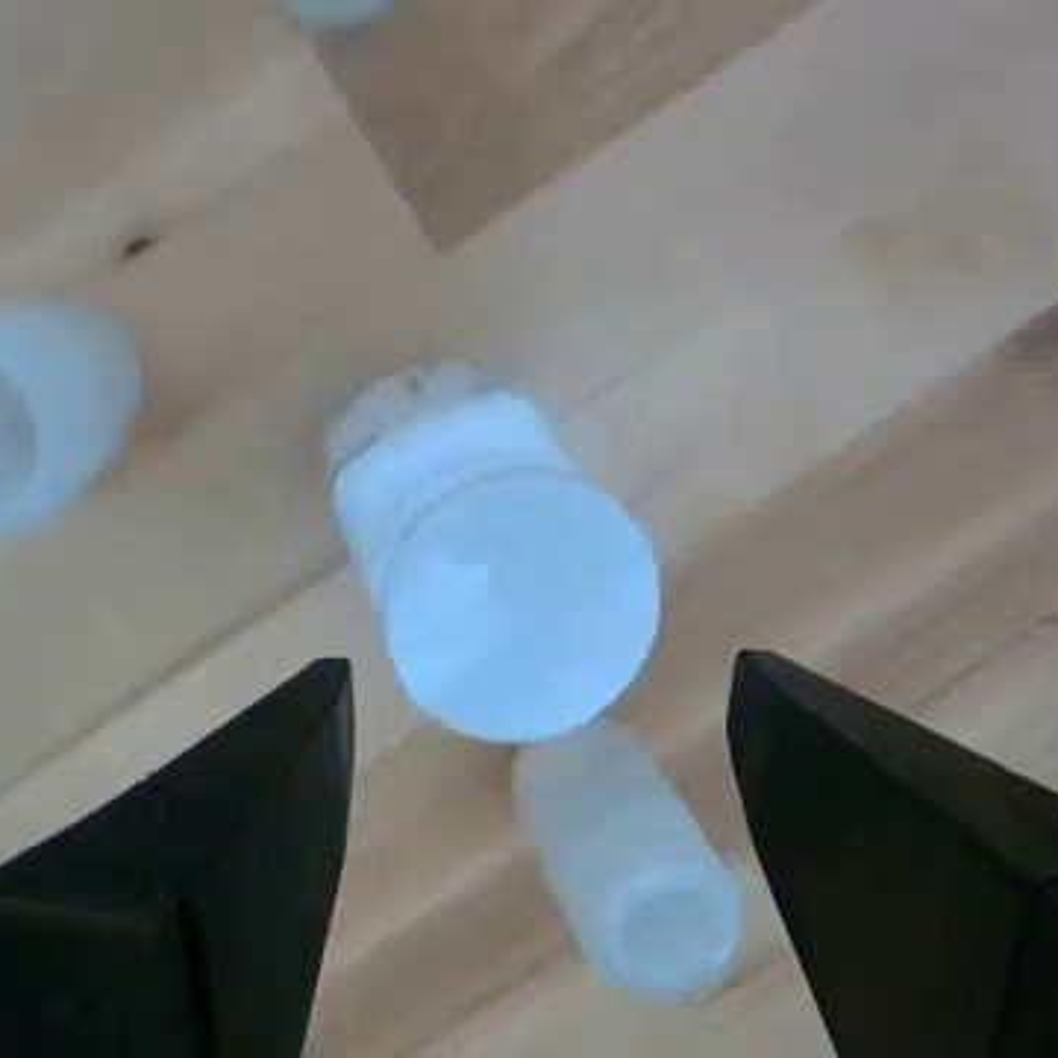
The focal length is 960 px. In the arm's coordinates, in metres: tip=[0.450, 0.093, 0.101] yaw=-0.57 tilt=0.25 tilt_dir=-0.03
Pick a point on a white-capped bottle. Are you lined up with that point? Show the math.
White-capped bottle: at (498, 589)
Going straight down, the gripper lands at: (494, 636)
Offset right in the image ≈ 0.001 m
Offset up in the image ≈ 0.006 m
Image right, in the arm's axes = (cos(yaw), sin(yaw)) = (cos(-0.57), sin(-0.57)) = (0.842, -0.540)
Image up, in the arm's axes = (-sin(yaw), cos(yaw)) = (0.540, 0.842)
Move = offset right × image right + offset up × image up = 0.001 × (0.842, -0.540) + 0.006 × (0.540, 0.842) = (0.004, 0.005) m
Target = tip + move = (0.450, 0.093) + (0.004, 0.005) = (0.454, 0.098) m
Distance to move = √(0.004² + 0.005²) = 0.006 m
Lined up (within 0.02 m)? 0.006 < 0.02, so yes
